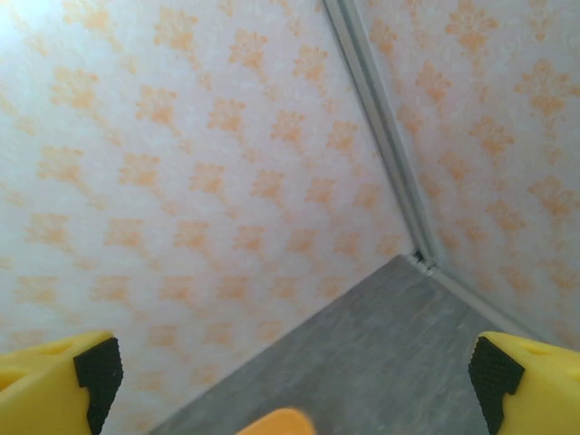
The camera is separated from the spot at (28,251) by 471 millimeters.
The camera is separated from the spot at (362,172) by 617 millimeters.
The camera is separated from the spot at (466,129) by 423 millimeters.
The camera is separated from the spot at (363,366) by 560 millimeters.
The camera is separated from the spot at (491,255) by 537 millimeters.
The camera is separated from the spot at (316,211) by 612 millimeters.
